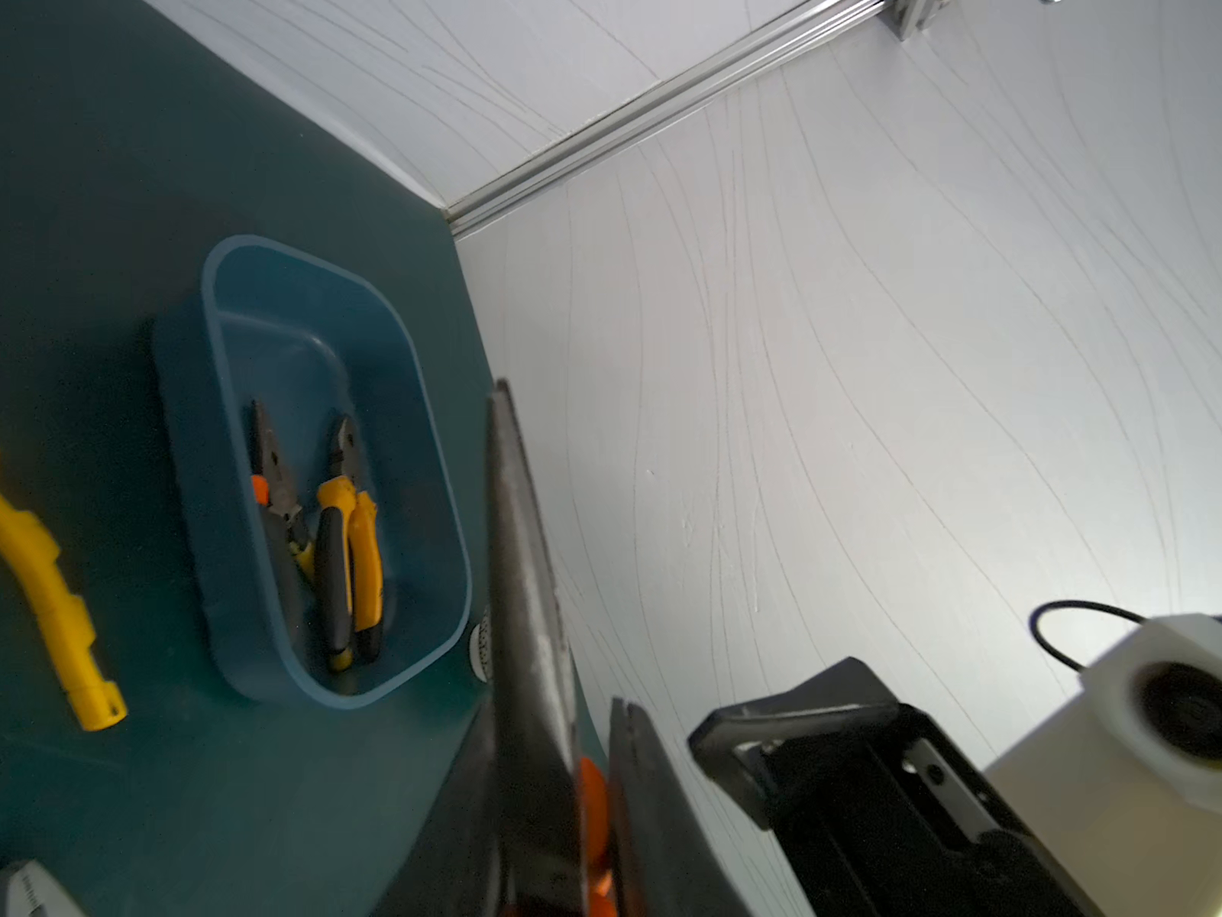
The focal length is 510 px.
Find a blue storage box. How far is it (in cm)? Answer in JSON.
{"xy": [289, 335], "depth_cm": 35.7}
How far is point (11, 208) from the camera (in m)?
0.238
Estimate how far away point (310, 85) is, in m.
0.456
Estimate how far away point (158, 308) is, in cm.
28.8
